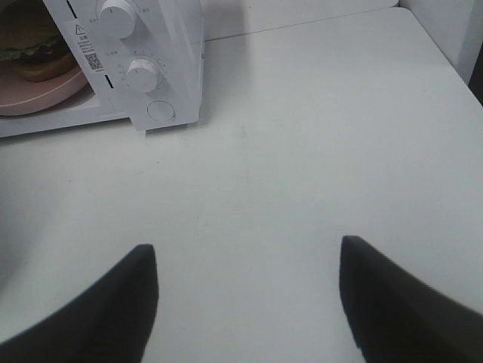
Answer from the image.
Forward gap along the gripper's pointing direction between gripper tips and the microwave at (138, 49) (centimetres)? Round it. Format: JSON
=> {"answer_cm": 36}
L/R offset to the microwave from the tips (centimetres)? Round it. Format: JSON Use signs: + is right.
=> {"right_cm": -11}
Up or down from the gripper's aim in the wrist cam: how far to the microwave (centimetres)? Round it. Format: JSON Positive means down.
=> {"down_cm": -4}
